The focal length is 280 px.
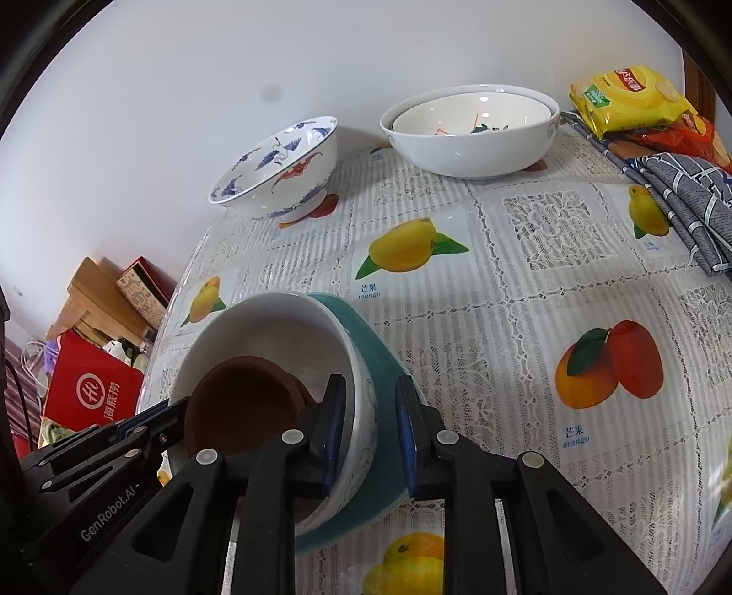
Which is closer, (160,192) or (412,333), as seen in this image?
(412,333)

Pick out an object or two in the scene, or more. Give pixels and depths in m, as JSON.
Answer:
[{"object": "plain white ceramic bowl", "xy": [274, 330], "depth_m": 0.145}]

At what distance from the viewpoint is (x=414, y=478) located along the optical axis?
66 millimetres

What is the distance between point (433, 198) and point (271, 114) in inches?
10.99

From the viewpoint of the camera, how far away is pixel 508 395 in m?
0.139

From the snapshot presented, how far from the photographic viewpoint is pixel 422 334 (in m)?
0.180

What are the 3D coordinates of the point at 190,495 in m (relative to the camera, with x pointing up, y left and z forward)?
(-0.049, 0.049, 0.051)

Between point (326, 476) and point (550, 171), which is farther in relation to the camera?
point (550, 171)

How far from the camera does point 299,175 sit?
24.9cm

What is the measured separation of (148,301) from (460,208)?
0.756m

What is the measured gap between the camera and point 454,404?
14.8 cm

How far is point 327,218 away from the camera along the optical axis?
0.295 meters

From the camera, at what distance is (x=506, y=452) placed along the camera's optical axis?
12.3 centimetres

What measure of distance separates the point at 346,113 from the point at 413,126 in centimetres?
10.8

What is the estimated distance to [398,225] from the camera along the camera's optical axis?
24.5 cm

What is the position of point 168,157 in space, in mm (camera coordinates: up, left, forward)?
(274, 362, 344)

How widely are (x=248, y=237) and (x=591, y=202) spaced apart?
398mm
